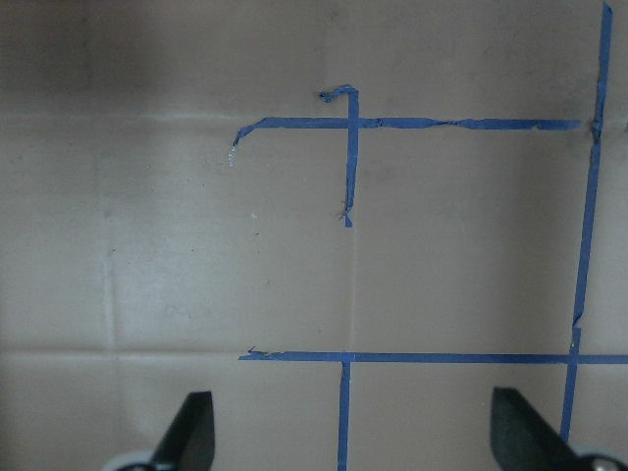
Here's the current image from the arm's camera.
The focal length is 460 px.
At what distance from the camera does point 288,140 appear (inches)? roughly 17 inches
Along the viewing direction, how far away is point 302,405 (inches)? roughly 19 inches
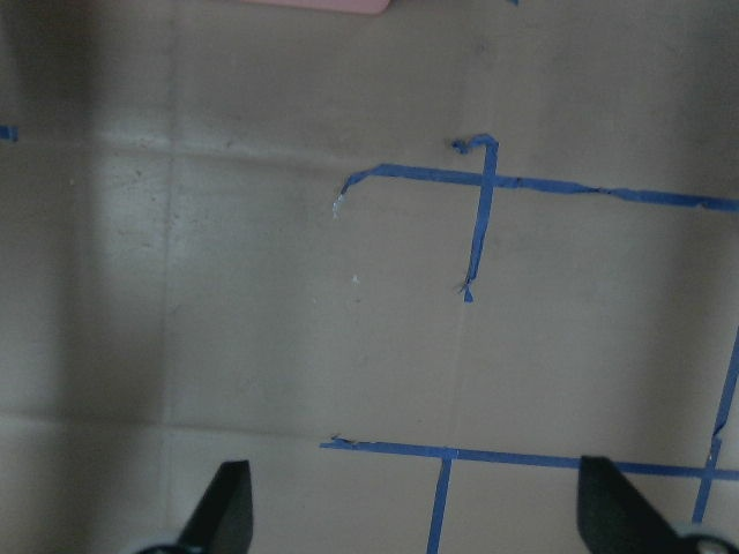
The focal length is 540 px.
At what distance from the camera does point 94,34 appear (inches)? roughly 16 inches
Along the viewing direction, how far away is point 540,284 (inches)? roughly 18 inches
